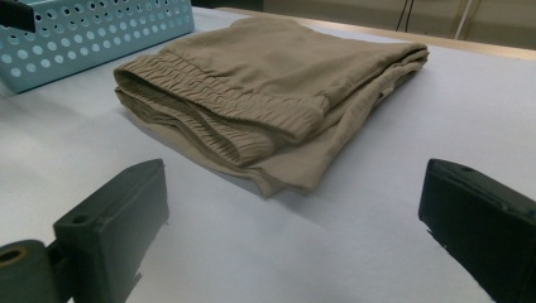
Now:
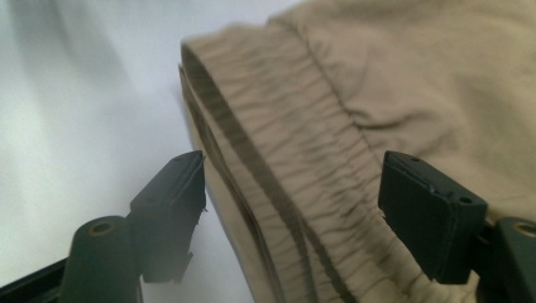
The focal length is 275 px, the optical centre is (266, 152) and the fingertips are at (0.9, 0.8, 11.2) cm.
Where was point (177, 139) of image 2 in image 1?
[126, 128]
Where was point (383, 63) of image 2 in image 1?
[222, 58]
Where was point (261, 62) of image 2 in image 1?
[156, 63]
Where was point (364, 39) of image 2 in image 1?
[208, 51]
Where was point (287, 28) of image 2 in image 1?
[166, 51]
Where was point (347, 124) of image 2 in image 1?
[206, 76]
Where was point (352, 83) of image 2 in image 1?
[204, 63]
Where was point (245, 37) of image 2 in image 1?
[145, 57]
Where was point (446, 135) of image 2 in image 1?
[258, 71]
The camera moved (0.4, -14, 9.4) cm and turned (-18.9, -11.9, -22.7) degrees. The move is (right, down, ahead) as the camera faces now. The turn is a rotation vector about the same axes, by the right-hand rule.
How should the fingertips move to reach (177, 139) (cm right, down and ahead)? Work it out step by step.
Match in image 1: (126, 128)
Lens distortion: small
Without the rotation = (126, 128) rotated by (18.9, 11.9, 22.7) degrees = (218, -7)
Parallax in y = -7 − 139 = -146 px
Pixels from centre = -7 − 152 = -159 px
Depth = (focal length × move down − pixels from centre × move ahead) / parallax = (275 × (-14) − (-159) × 9.4) / (-146) = (-3850 − (-1494.6)) / (-146) = -2355.4 / (-146) = 16.1 cm
Right of the camera = (x − centre x) × depth / focal length = (177 − 266) × 16.1 / 275 = -5.2 cm
Down from the camera = (y − centre y) × depth / focal length = (139 − 152) × 16.1 / 275 = -0.8 cm
Offset = (right, down, depth) − fingertips = (-5.2, -0.8, 16.1) − (0.9, 0.8, 11.2) = (-6.1, -1.6, 4.9) cm
Would closing now pinch that exact spot? no
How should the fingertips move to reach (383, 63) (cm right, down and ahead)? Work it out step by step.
Match in image 1: (222, 58)
Lens distortion: small
Without the rotation = (222, 58) rotated by (18.9, 11.9, 22.7) degrees = (344, -60)
Parallax in y = -60 − 63 = -123 px
Pixels from centre = -60 − 152 = -212 px
Depth = (focal length × move down − pixels from centre × move ahead) / parallax = (275 × (-14) − (-212) × 9.4) / (-123) = (-3850 − (-1992.8)) / (-123) = -1857.2 / (-123) = 15.1 cm
Right of the camera = (x − centre x) × depth / focal length = (383 − 266) × 15.1 / 275 = 6.4 cm
Down from the camera = (y − centre y) × depth / focal length = (63 − 152) × 15.1 / 275 = -4.9 cm
Offset = (right, down, depth) − fingertips = (6.4, -4.9, 15.1) − (0.9, 0.8, 11.2) = (5.5, -5.7, 3.9) cm
Would closing now pinch that exact spot? no
